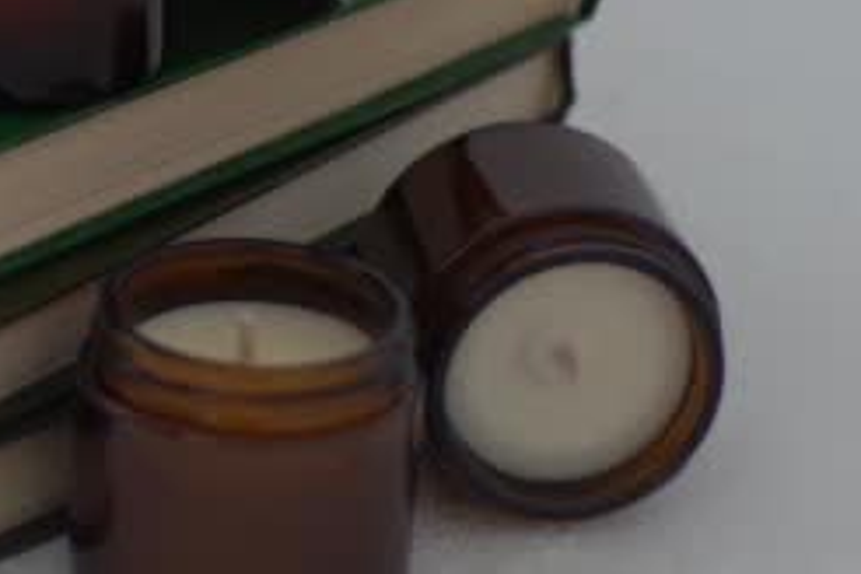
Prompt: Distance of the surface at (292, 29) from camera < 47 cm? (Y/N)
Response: N

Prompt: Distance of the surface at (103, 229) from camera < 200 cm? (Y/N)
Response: Y

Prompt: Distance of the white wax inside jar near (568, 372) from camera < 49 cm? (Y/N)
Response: N

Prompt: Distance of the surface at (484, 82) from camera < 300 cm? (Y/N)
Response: Y

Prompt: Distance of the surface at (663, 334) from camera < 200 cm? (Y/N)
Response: Y

